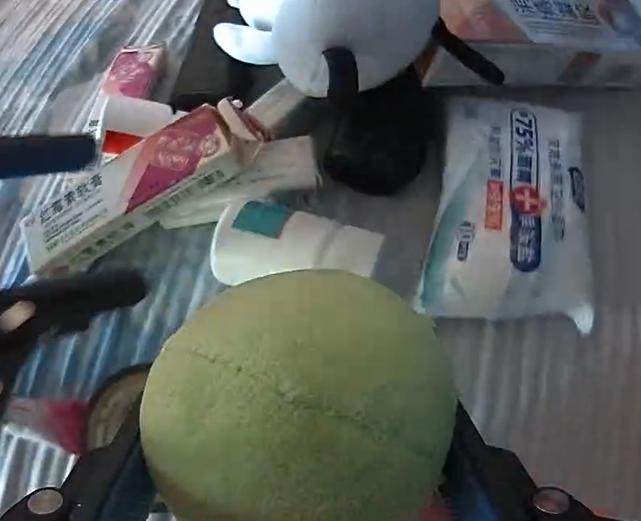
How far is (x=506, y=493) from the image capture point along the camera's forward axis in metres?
0.077

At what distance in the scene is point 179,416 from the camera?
88 millimetres

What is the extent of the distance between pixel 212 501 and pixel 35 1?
40.3 cm

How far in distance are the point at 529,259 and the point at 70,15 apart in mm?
331

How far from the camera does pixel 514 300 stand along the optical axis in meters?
0.172

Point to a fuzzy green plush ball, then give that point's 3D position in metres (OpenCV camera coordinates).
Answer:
(301, 423), at (-0.003, 0.029, 0.085)

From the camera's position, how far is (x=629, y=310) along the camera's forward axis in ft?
0.570

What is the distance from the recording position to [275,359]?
3.47 inches

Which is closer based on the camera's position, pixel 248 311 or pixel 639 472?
pixel 248 311

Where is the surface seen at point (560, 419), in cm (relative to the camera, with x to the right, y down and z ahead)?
(8.7, 5.7, 15.9)

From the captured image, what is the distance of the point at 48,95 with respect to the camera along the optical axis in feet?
0.850

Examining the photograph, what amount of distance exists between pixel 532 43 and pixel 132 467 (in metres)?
0.226

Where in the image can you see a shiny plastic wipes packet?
(512, 213)

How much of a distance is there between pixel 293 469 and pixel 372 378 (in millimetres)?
22

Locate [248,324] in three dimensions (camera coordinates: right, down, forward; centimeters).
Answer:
(-1.3, 1.2, 9.2)

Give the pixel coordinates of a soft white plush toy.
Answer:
(358, 19)

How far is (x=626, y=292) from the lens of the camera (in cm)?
17.7

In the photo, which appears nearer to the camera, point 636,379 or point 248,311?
point 248,311

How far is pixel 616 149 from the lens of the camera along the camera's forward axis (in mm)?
207

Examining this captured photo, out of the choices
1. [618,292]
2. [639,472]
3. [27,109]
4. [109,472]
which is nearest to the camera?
[109,472]
